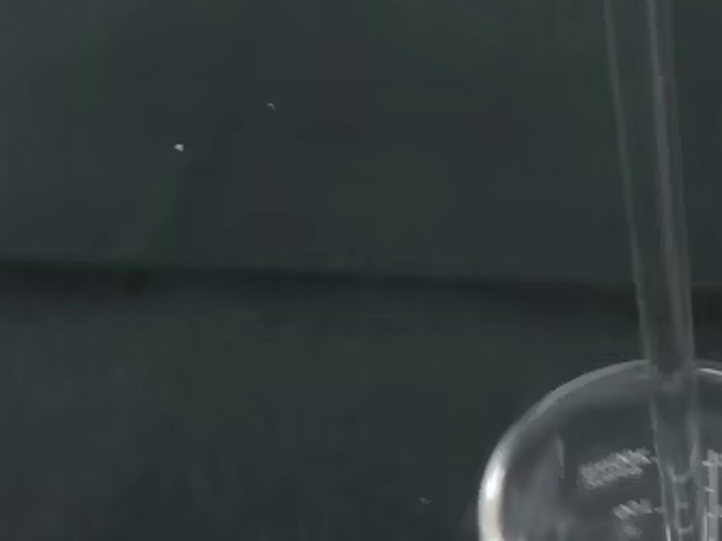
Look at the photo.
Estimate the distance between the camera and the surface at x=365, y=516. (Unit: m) 0.355
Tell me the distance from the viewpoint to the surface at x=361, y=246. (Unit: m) 0.433
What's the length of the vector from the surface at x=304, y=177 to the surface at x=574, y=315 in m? 0.118
